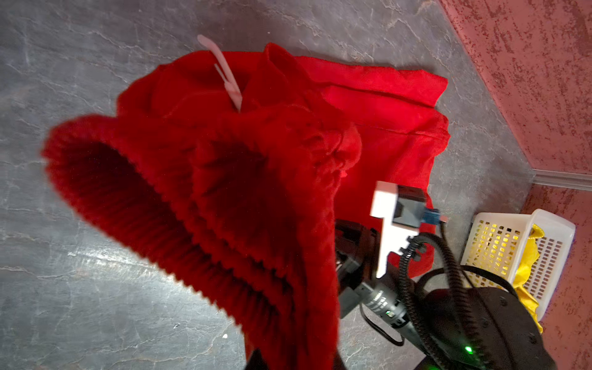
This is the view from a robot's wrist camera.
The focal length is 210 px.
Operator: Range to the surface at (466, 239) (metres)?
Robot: About 0.526 m.
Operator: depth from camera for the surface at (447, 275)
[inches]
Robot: About 6.8 in.
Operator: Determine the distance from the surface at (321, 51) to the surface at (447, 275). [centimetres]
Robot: About 26.2 cm.
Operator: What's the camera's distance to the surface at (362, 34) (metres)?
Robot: About 0.285 m.
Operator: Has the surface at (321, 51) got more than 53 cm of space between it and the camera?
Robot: No.
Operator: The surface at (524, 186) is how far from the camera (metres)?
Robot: About 0.627 m.
